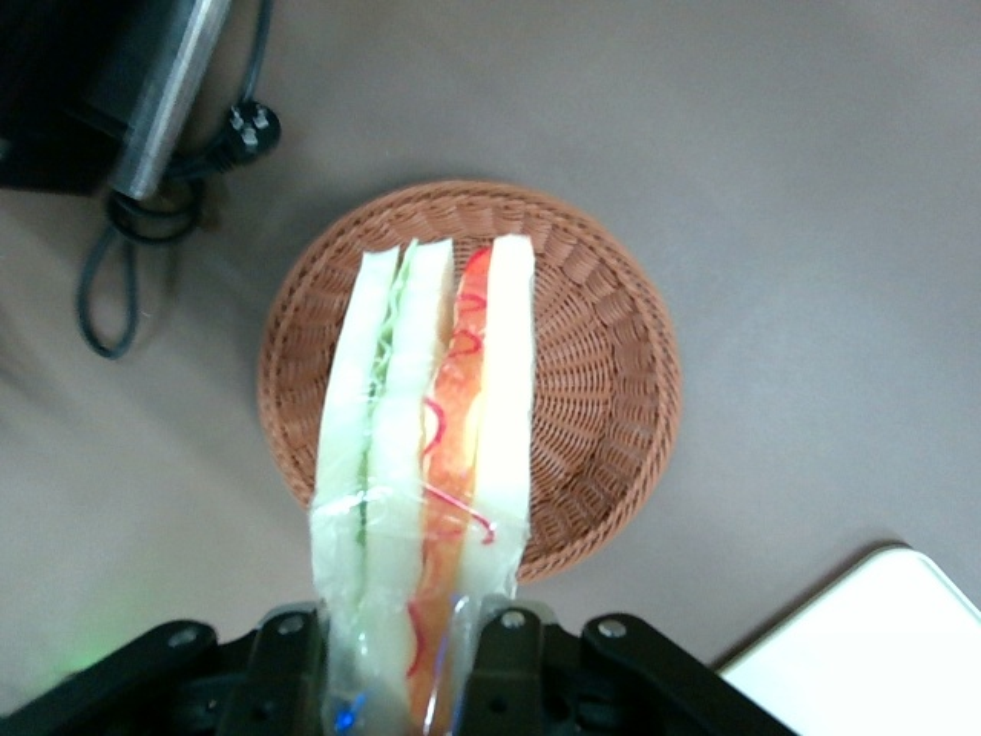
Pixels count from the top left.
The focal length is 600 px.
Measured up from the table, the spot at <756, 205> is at 0 mm.
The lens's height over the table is 455 mm.
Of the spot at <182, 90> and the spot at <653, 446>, the spot at <182, 90> is higher.
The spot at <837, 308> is 0 mm above the table.
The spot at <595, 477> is 25 mm above the table.
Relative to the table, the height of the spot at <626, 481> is 50 mm.
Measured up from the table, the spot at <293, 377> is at 38 mm.
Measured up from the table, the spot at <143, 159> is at 98 mm.
